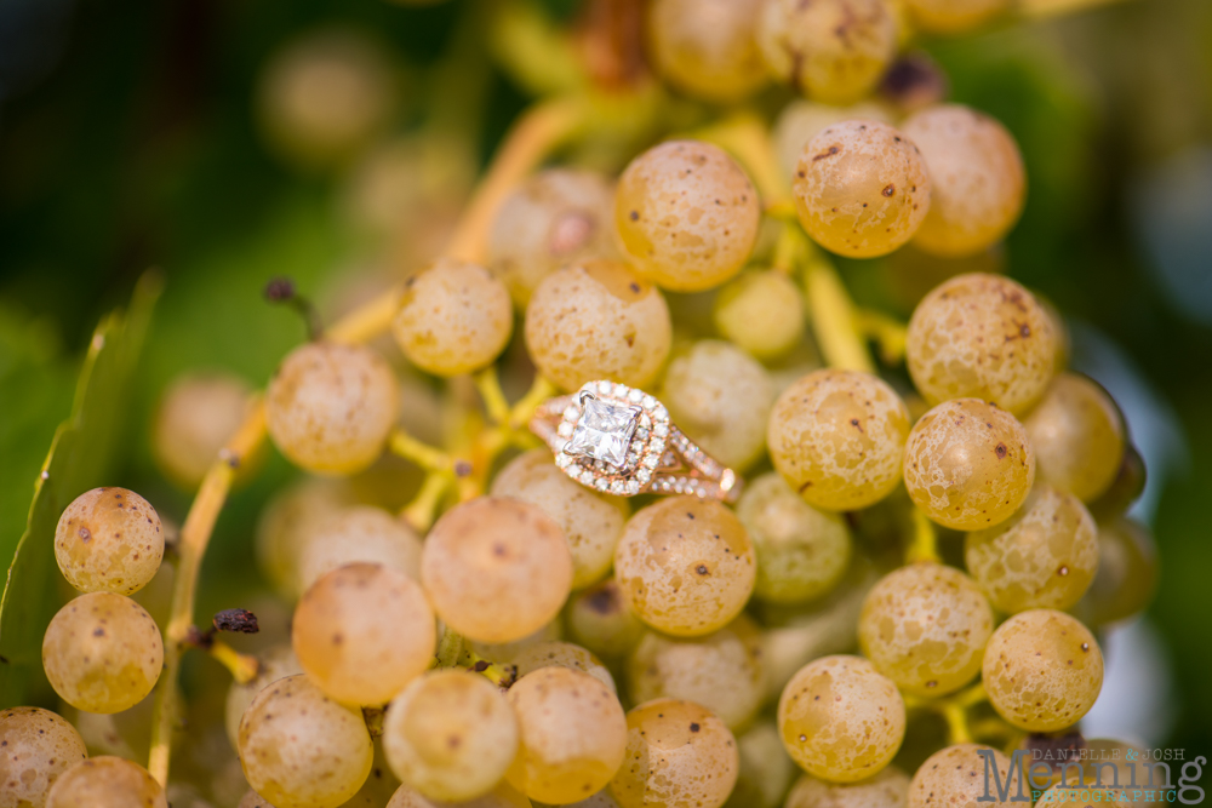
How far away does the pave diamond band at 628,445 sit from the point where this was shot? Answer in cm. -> 12.3 cm
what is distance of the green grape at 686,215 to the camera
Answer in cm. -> 12.7 cm
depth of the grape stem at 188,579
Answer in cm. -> 12.7 cm
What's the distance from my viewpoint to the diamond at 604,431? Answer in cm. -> 12.3 cm
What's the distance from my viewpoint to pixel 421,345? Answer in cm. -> 13.3 cm
